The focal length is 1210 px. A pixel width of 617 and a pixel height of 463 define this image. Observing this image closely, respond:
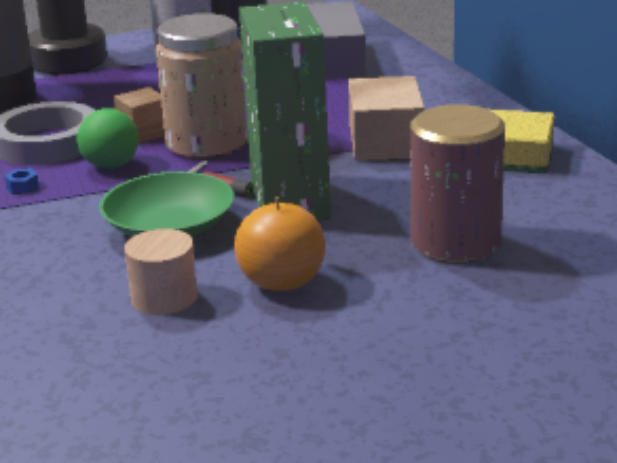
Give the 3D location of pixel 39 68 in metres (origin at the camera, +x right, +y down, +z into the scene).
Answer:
(-0.308, -0.186, 1.395)

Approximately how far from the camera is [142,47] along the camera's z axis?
147.0cm

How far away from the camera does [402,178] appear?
1.111 m

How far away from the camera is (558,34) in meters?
1.468

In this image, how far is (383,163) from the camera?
1.142 metres

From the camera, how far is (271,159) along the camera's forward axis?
1.009m

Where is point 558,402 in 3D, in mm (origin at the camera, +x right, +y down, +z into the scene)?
(165, 113, 797)

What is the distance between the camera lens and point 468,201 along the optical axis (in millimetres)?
938

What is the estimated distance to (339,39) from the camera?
1322 millimetres

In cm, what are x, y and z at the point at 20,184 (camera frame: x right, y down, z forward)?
(-26.1, -4.2, 110.9)

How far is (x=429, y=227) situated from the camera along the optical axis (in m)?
0.958

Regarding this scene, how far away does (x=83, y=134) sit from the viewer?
1126mm
